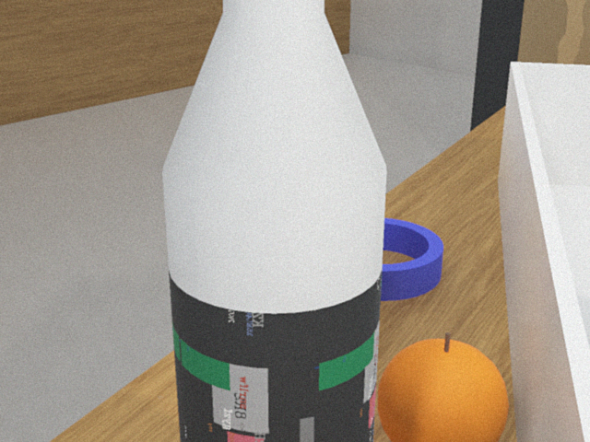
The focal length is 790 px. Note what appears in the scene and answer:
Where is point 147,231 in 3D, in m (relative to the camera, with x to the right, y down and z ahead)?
(-0.457, 0.033, 2.456)

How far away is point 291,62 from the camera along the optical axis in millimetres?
236

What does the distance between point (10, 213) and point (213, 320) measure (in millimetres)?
2505

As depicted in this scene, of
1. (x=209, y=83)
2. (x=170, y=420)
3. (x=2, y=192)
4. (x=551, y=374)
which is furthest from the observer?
(x=2, y=192)

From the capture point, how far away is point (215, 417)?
10.70 inches

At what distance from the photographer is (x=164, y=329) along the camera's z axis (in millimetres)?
1917

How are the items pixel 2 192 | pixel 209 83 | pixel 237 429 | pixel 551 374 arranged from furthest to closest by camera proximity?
pixel 2 192, pixel 551 374, pixel 237 429, pixel 209 83

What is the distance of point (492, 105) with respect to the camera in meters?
2.79

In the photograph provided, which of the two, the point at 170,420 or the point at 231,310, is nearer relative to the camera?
the point at 231,310

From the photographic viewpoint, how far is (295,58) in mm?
236

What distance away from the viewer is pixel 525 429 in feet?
1.28

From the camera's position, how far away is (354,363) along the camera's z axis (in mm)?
270

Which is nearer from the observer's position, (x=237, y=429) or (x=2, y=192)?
(x=237, y=429)

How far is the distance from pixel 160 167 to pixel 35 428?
1578 millimetres

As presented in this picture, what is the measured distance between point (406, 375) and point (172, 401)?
145 mm

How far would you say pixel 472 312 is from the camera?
0.55m

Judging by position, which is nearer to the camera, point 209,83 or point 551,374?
point 209,83

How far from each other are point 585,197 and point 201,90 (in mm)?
585

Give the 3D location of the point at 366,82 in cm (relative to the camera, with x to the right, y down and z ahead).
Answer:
(39.1, -75.9, 432.2)

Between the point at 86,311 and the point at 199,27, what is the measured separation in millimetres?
2504

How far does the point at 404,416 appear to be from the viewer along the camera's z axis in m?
0.38

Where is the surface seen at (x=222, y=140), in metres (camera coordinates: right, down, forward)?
(-0.022, -0.024, 0.239)

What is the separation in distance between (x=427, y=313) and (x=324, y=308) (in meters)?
0.31
